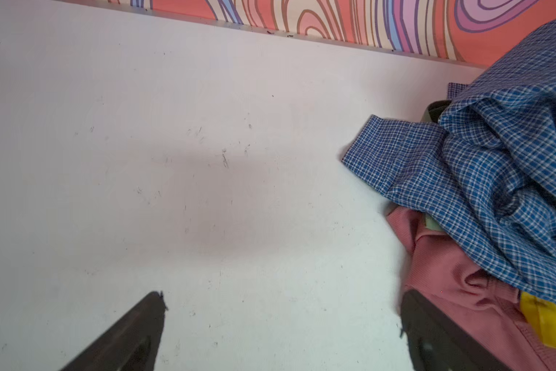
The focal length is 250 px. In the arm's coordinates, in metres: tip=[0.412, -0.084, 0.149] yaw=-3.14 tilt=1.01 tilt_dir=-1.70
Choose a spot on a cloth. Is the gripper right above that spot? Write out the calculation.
Cloth: pixel (518, 169)
Spot straight below the gripper: (244, 317)
Offset right in the image ~ 0.225 m
Offset up in the image ~ 0.103 m
Image right, in the arm's axes = (cos(yaw), sin(yaw)) = (cos(-3.14), sin(-3.14)) = (-1.000, -0.002)
Image up, in the arm's axes = (-sin(yaw), cos(yaw)) = (0.002, -1.000)
Move = offset right * image right + offset up * image up = 0.225 * (-1.000, -0.002) + 0.103 * (0.002, -1.000) = (-0.225, -0.103) m
Goal = tip + move = (0.412, -0.084) + (-0.225, -0.103) = (0.187, -0.187) m
Length of the move = sqrt((-0.225)**2 + (-0.103)**2) = 0.247 m
Lined up (within 0.02 m)? 0.247 >= 0.02, so no
